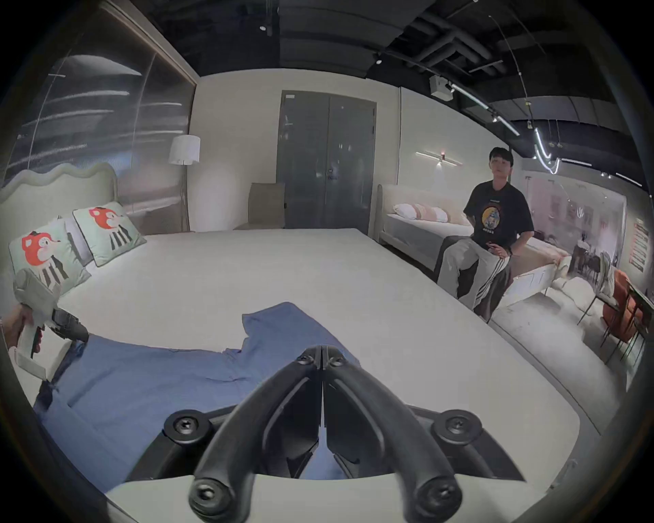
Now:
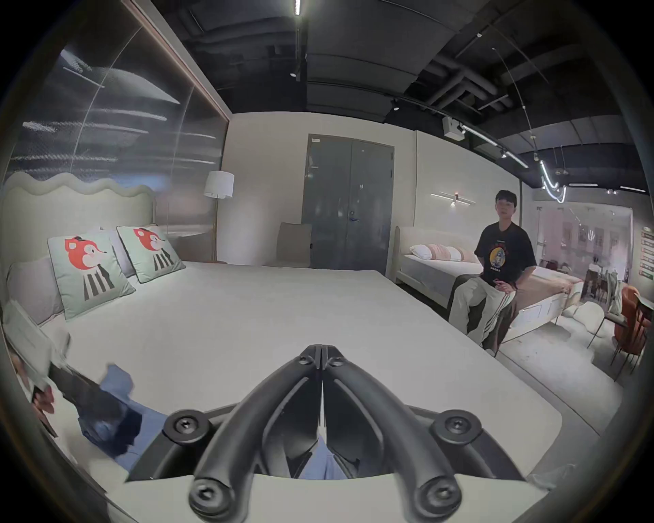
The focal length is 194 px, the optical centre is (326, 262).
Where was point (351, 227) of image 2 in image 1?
[330, 187]
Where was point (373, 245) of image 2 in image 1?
[353, 204]
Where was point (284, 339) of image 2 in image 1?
[228, 319]
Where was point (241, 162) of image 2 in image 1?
[210, 126]
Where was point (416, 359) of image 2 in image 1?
[407, 343]
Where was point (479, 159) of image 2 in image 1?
[468, 121]
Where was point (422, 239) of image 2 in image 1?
[407, 199]
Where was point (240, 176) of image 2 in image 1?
[209, 141]
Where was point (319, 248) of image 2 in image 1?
[294, 207]
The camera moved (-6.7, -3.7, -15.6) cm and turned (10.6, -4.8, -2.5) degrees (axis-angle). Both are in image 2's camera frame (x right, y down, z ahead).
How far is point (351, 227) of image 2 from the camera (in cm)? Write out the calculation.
Match in image 1: (330, 187)
Lens distortion: small
With the camera's turn undone = (330, 187) rotated by (-10.6, 4.8, 2.5) degrees = (348, 226)
Parallax in x = 348 - 351 = -3 px, too small to triangulate
Depth by eye ~ 299.7 cm
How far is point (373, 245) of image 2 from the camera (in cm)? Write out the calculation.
Match in image 1: (353, 204)
Lens distortion: small
With the camera's turn undone = (353, 204) rotated by (-10.6, 4.8, 2.5) degrees = (370, 242)
Parallax in x = 370 - 373 = -3 px, too small to triangulate
Depth by eye ~ 308.8 cm
